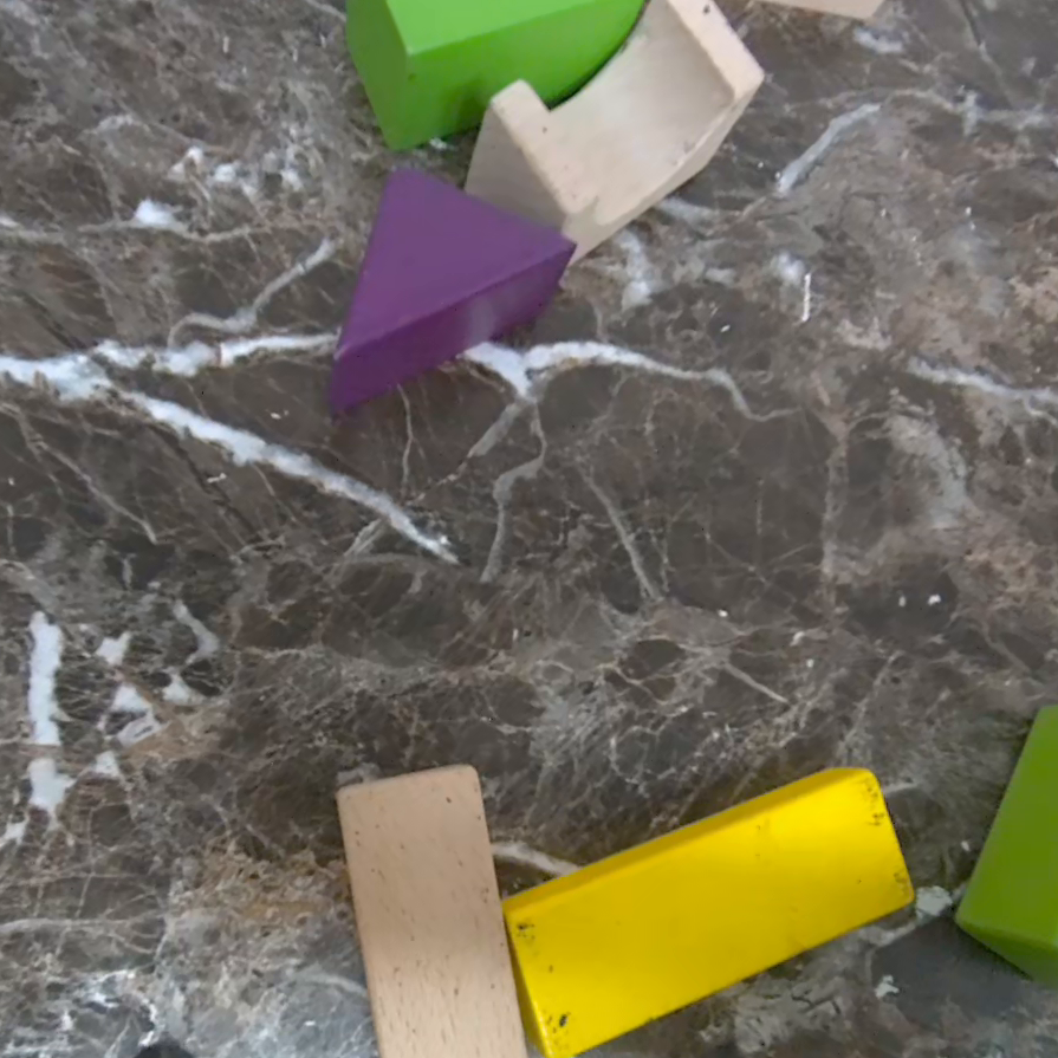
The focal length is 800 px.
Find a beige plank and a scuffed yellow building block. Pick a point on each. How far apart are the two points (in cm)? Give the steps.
Beige plank: at (423, 882), depth ≈ 16.1 cm
Scuffed yellow building block: at (715, 901), depth ≈ 17.0 cm
Offset across the image ≈ 6.2 cm
Depth offset = 17.0 - 16.1 = 0.9 cm
Distance = √(offset across the image² + depth offset²) = √(6.2² + 0.9²) = 6.3 cm
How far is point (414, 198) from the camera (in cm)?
16.1
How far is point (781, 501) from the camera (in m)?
0.200
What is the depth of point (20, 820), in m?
0.164
